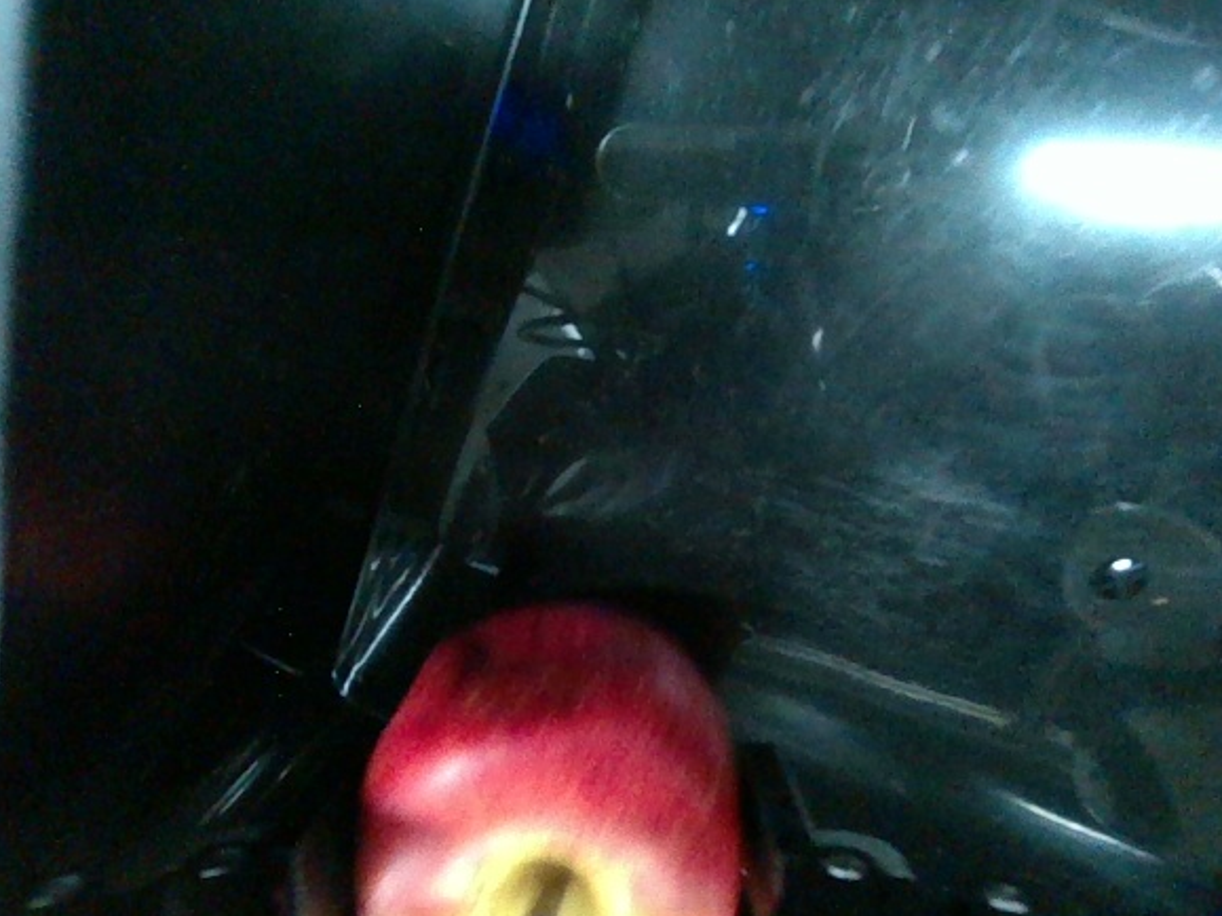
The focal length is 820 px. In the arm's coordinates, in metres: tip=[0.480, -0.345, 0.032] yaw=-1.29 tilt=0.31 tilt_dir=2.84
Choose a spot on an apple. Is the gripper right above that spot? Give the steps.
Apple: at (549, 824)
Where the gripper would land: (554, 803)
Gap right in the picture ≈ 0.008 m
Gap up in the picture ≈ 0.025 m (measured parallel to the ground, though from here the point appears below the landing spot)
Picture right, in the arm's axes = (cos(yaw), sin(yaw)) = (cos(-1.29), sin(-1.29)) = (0.277, -0.961)
Picture up, in the arm's axes = (-sin(yaw), cos(yaw)) = (0.961, 0.277)
Move = gap right × picture right + gap up × picture up = 0.008 × (0.277, -0.961) + 0.025 × (0.961, 0.277) = (0.026, -0.001) m
Goal = tip + move = (0.480, -0.345) + (0.026, -0.001) = (0.506, -0.346) m
Distance to move = √(0.026² + (-0.001)²) = 0.026 m
Lined up (within 0.02 m)? 0.026 ≥ 0.02, so no
